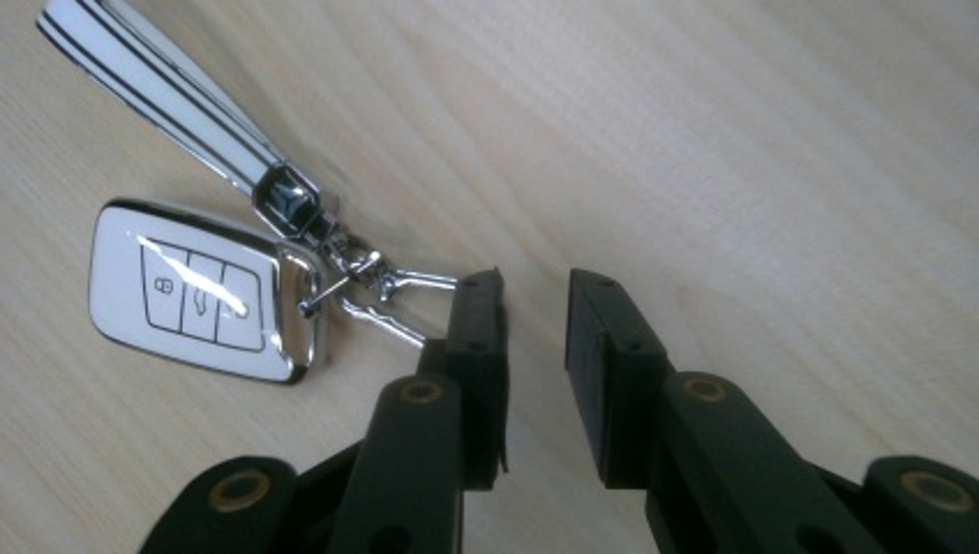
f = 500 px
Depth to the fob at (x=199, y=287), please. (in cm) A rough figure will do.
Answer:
Estimated at 12 cm.
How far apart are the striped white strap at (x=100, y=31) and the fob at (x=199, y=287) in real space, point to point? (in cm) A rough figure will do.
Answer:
The distance is about 7 cm.
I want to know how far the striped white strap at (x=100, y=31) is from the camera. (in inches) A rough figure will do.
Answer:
Around 5 in.
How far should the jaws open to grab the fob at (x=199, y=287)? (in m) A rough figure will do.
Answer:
Around 0.04 m across.
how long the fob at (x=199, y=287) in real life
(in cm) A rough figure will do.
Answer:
Around 6 cm, longest side.
